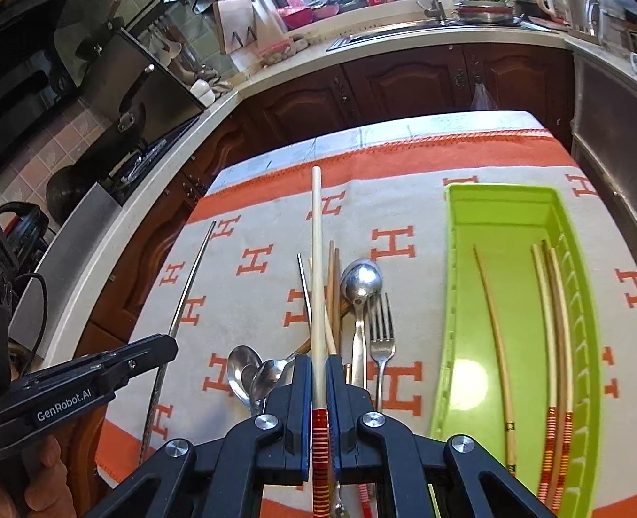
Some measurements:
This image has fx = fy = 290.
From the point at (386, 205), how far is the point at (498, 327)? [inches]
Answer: About 7.7 in, straight-line.
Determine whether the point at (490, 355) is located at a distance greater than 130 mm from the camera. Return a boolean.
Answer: true
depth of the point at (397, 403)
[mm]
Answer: About 194 mm.
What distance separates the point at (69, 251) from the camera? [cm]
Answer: I'd estimate 39.9 cm.
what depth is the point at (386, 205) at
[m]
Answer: Somewhere near 0.338 m.
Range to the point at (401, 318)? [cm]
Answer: About 24.0 cm.
